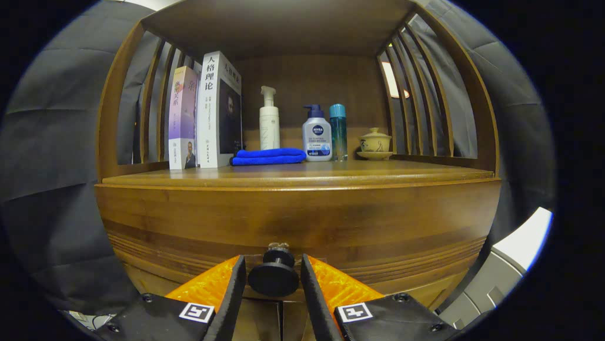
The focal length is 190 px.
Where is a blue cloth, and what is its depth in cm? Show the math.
Location: (274, 156)
Edge pixels: (232, 158), (305, 155)
Span in pixels = sqrt((305 - 232)^2 + (158 - 155)^2) = 73 px
True span ≈ 13.7 cm
Depth = focal length * true span / span in pixels = 190 * 13.7 / 73 = 35.7 cm
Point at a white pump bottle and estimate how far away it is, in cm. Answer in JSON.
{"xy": [268, 111], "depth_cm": 39.1}
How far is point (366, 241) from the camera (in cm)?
15.5
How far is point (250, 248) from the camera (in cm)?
16.6
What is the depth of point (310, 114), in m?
0.390
